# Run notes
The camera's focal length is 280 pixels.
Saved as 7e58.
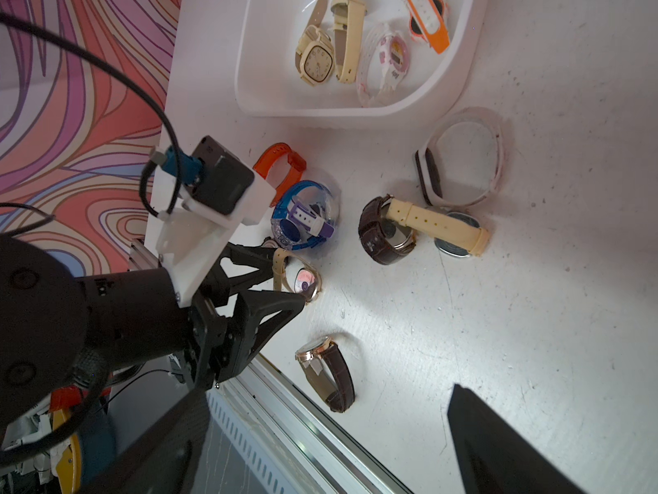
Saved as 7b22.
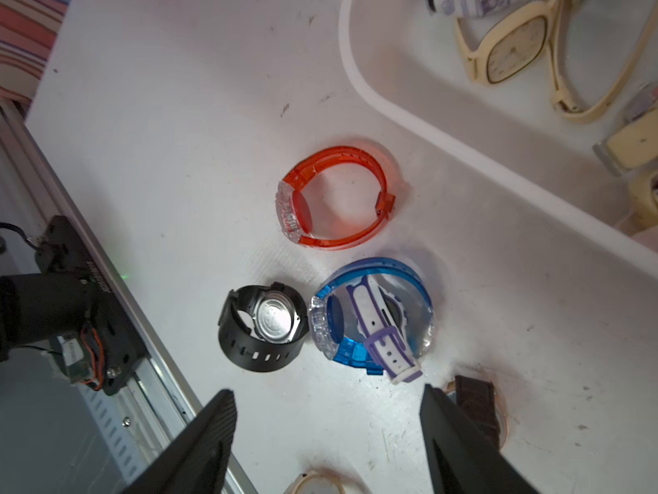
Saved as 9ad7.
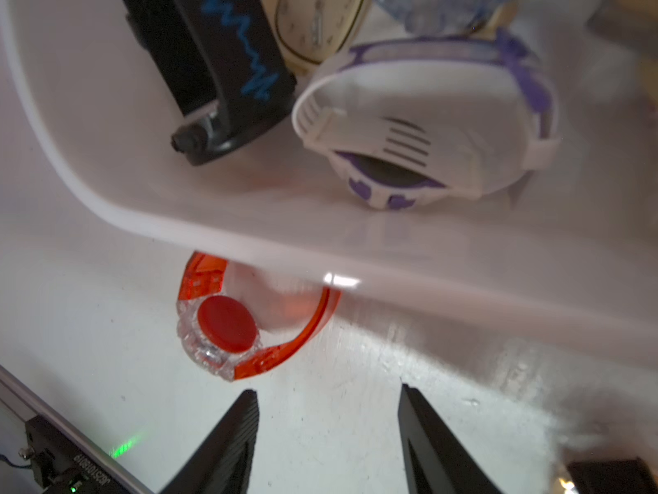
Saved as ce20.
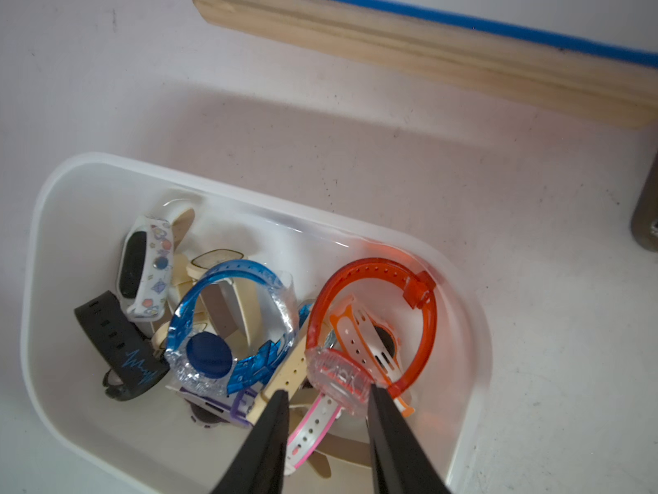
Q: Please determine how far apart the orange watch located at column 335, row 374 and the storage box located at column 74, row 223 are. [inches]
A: 7.5 inches
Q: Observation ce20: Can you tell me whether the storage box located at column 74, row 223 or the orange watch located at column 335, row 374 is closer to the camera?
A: The orange watch
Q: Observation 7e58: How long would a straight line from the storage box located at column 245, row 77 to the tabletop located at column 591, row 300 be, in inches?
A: 15.0 inches
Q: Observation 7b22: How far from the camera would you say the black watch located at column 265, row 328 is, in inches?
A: 7.8 inches
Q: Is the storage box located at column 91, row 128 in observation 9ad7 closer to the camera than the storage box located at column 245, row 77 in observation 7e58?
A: Yes
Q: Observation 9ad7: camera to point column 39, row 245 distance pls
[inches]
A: 8.8 inches
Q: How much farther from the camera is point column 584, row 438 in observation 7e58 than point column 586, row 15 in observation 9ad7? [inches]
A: 3.9 inches
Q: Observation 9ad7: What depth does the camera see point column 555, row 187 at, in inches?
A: 3.5 inches
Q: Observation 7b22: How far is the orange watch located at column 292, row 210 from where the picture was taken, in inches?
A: 7.0 inches
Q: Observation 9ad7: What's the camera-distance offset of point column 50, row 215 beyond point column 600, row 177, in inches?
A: 4.9 inches
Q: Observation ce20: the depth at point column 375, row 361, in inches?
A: 5.6 inches
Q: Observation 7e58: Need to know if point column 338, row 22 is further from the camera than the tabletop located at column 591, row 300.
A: Yes
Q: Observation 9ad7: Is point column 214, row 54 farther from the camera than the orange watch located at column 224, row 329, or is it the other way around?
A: The orange watch located at column 224, row 329
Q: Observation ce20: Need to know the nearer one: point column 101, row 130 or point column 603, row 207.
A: Point column 603, row 207
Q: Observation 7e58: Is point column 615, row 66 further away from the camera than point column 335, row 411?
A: No
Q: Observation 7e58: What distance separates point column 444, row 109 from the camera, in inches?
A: 9.0 inches
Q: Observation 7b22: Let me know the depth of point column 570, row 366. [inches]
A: 6.0 inches
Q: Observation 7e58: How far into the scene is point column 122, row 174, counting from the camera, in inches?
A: 23.9 inches
